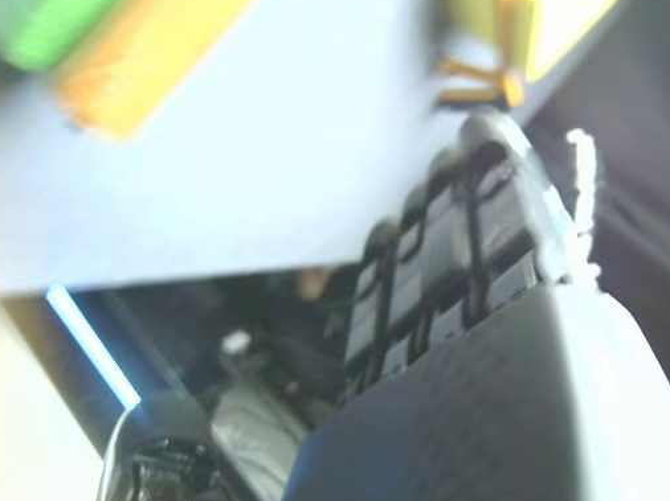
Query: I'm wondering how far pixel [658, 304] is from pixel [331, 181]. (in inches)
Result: roughly 21.9 in
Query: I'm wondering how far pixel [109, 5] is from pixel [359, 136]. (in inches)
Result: roughly 11.4 in
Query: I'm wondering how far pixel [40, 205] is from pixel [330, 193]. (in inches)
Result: roughly 10.1 in
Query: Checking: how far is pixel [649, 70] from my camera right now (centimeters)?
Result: roughly 60.6 cm
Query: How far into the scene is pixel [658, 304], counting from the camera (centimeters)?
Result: roughly 62.0 cm
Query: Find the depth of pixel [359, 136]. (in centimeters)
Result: roughly 43.2 cm
